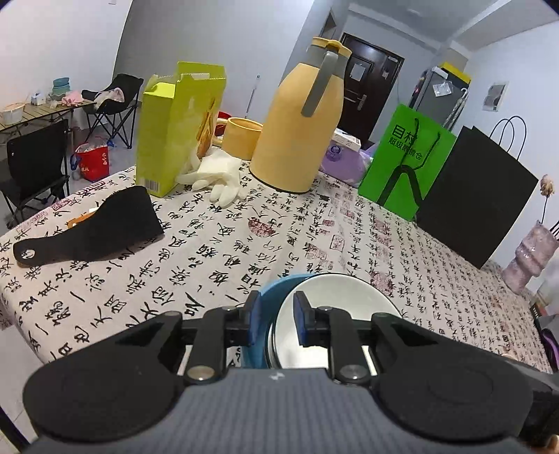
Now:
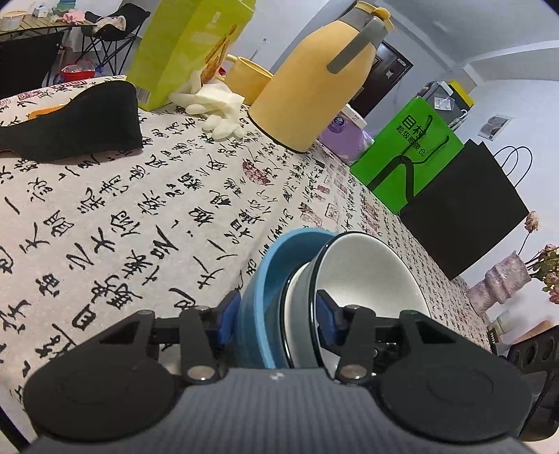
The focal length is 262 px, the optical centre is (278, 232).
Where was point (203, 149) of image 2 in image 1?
[213, 219]
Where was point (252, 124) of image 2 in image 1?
[254, 179]
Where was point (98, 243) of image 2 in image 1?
[146, 312]
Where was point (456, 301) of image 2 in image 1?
[487, 288]
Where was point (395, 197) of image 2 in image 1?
[407, 205]
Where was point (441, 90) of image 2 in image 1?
[436, 77]
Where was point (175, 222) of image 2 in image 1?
[199, 286]
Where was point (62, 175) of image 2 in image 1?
[109, 268]
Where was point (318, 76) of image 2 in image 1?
[296, 124]
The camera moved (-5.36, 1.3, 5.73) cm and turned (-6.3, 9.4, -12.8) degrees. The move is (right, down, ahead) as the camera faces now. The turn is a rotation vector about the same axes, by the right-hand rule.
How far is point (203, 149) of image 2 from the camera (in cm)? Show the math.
In image 1: (213, 219)
Lens distortion: too large to triangulate
Depth: about 28.6 cm
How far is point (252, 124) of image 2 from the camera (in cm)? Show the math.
In image 1: (254, 179)
Lens distortion: too large to triangulate
Depth: about 44.1 cm
